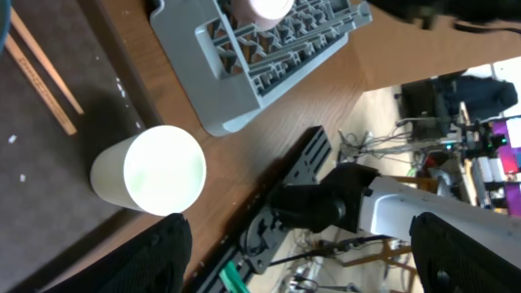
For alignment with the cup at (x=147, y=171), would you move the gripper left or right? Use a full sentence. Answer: In the photo, the cup at (x=147, y=171) is found to the left of the gripper.
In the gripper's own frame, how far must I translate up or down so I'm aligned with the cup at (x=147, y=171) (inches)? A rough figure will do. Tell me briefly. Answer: You'd move 3 inches down.
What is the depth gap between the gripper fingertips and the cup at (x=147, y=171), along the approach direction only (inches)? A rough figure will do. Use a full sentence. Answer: For the fingertips to be even with the cup at (x=147, y=171), the arm must advance 5 inches.
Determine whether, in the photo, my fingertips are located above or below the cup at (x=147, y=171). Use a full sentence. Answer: In the photo, the fingertips are below the cup at (x=147, y=171).
